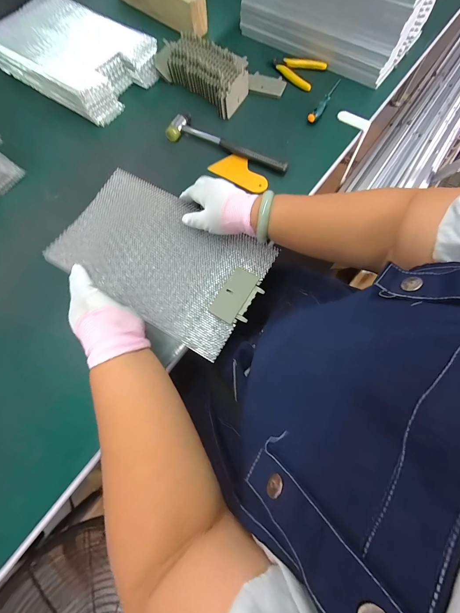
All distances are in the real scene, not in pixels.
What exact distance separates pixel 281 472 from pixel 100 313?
0.218m

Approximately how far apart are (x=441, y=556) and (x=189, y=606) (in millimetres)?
155

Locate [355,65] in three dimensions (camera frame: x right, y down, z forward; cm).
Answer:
(24.0, -46.4, 50.2)

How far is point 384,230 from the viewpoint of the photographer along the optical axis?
0.310 m

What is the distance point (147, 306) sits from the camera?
40.5cm

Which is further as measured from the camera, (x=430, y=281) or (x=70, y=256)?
(x=70, y=256)

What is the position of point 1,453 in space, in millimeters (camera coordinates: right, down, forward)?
(-310, 197, 361)

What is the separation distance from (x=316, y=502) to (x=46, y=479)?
0.378 metres

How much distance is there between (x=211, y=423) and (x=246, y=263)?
250mm

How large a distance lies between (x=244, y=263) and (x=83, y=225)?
28.7 cm

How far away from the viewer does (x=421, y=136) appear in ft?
2.100

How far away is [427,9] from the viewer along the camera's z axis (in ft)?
1.611

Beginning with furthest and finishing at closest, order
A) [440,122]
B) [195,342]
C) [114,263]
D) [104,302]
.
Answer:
[440,122] > [114,263] > [195,342] > [104,302]

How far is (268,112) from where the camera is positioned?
1.820 ft

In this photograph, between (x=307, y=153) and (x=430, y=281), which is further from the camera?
(x=307, y=153)

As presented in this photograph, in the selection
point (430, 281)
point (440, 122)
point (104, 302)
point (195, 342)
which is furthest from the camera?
point (440, 122)

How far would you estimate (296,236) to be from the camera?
35.7cm

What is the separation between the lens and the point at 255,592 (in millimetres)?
152

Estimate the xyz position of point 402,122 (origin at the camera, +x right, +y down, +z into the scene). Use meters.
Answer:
(0.420, -0.449, 0.645)

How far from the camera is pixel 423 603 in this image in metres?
0.113

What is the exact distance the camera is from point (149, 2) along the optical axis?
0.594m

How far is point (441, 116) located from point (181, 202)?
0.691 metres
